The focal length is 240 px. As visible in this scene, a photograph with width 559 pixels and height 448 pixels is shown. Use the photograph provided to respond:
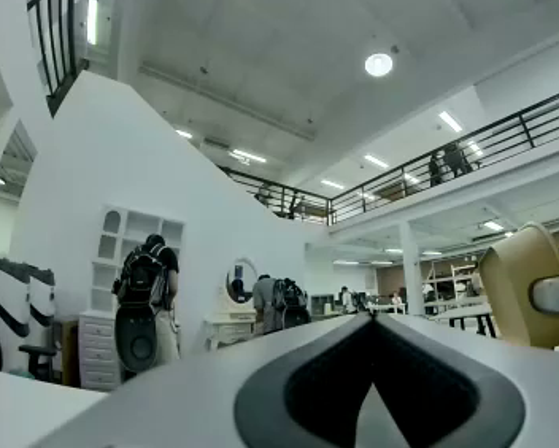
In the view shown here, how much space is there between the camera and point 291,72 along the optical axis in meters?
5.07

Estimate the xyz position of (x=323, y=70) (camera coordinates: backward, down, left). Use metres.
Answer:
(-4.871, -3.517, -0.799)

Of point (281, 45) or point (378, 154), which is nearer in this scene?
point (281, 45)

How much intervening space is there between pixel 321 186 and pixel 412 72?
542.1 centimetres

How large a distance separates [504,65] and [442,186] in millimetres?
2690

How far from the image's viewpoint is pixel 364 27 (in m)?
3.66

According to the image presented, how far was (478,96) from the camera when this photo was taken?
297.2 cm

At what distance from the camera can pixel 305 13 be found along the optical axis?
3.70 meters

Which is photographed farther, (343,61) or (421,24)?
(343,61)

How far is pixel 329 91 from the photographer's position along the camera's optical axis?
5.39 m

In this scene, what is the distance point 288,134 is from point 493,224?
6.21 m

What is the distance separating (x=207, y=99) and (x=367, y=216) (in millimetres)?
5098

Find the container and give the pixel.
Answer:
[526, 275]

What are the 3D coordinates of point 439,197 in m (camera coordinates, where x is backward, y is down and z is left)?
(-3.373, -0.414, -2.619)

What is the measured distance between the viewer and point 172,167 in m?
3.16

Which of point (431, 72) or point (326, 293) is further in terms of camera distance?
point (326, 293)

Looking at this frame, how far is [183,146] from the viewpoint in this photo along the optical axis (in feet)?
10.85

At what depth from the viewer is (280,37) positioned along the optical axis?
4.29 m
